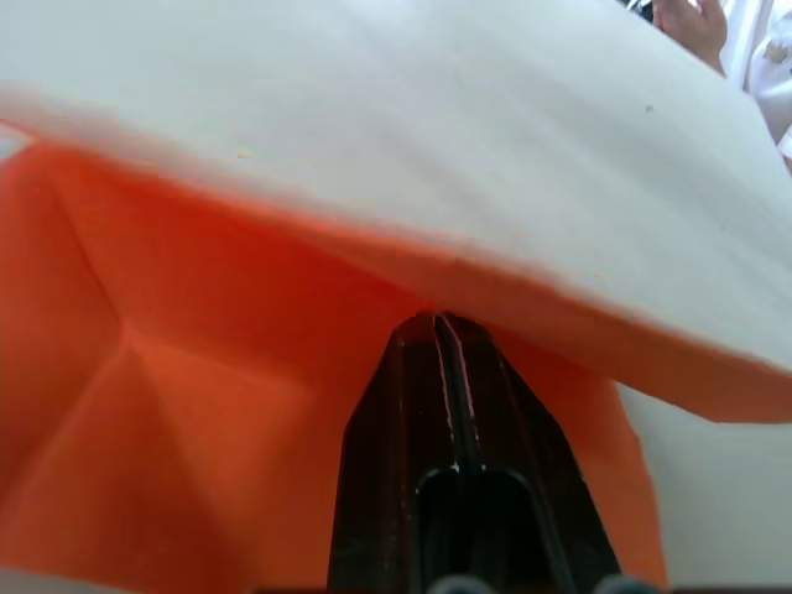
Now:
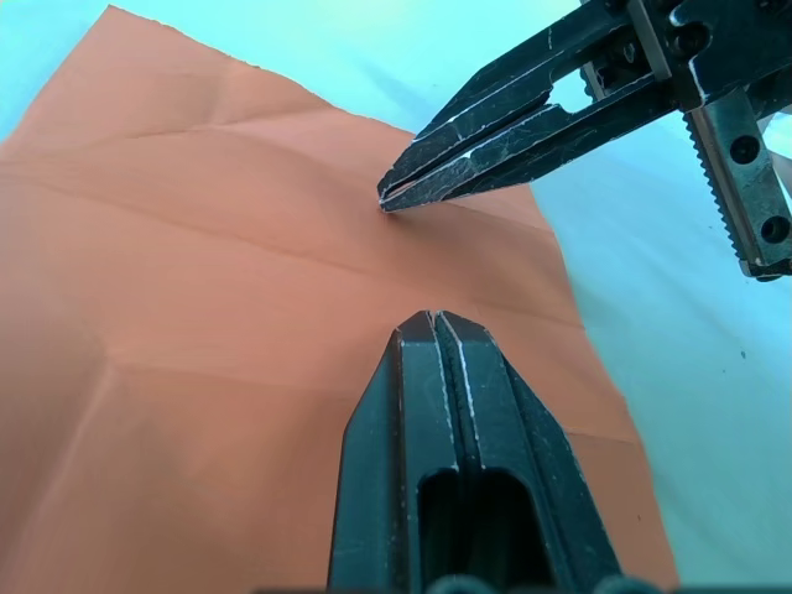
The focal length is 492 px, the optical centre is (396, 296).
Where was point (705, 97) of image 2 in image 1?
moved
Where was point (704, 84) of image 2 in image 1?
moved
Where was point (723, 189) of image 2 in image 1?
moved
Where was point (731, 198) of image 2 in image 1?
moved
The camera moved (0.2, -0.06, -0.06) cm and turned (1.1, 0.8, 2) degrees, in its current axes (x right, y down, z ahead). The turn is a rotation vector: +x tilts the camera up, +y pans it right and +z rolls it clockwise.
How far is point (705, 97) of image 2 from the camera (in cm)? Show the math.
Match in image 1: it moved, so can't triangulate
Depth ≈ 10.0 cm
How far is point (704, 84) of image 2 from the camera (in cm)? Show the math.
Match in image 1: it moved, so can't triangulate
Depth ≈ 10.0 cm
